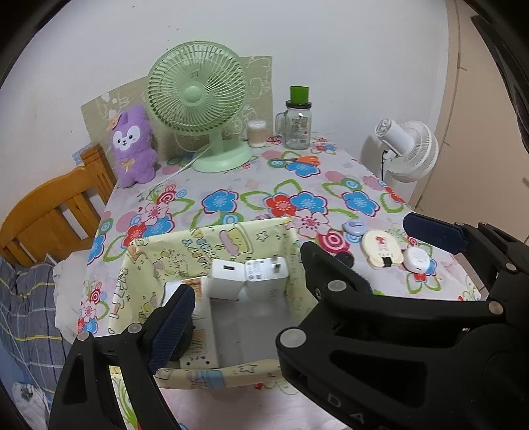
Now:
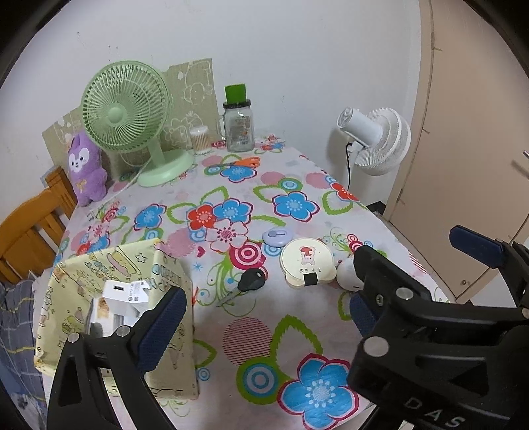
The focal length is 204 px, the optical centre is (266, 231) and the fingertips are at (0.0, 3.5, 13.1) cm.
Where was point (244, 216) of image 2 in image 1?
[321, 207]
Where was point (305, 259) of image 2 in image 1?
[381, 246]
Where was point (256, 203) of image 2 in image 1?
[329, 197]
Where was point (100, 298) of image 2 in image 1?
[189, 280]
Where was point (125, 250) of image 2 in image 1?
[246, 227]
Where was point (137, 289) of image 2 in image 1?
[257, 267]
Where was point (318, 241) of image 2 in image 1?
[386, 233]
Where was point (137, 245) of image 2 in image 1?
[261, 223]
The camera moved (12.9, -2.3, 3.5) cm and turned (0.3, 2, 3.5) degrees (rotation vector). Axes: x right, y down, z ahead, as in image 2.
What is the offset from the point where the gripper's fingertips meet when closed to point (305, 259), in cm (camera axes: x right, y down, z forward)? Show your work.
Same point in image 1: (381, 246)
Lens distortion: too large to triangulate
Estimated depth: about 27.4 cm
Right of the camera: about 5.4 cm
Down from the camera: about 3.9 cm
Offset = (right, down, depth) - fingertips = (5.4, 3.9, 27.4) - (0.0, 3.5, 13.1) = (5.4, 0.4, 14.3) cm
If I closed now, would that point be between the fingertips? no
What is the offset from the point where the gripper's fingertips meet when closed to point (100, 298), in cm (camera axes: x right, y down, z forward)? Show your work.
Same point in image 1: (189, 280)
Lens distortion: too large to triangulate
Estimated depth: about 21.1 cm
Right of the camera: about -24.2 cm
Down from the camera: about 9.8 cm
Offset = (right, down, depth) - fingertips = (-24.2, 9.8, 21.1) - (0.0, 3.5, 13.1) = (-24.2, 6.3, 8.0) cm
If I closed now, would that point be between the fingertips? no
